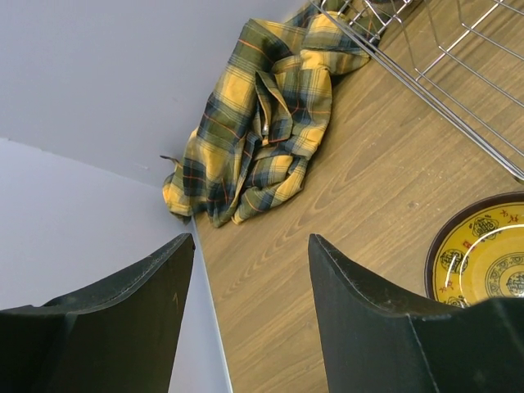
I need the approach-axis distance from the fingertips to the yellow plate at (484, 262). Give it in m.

0.059

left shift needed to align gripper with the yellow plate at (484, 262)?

no

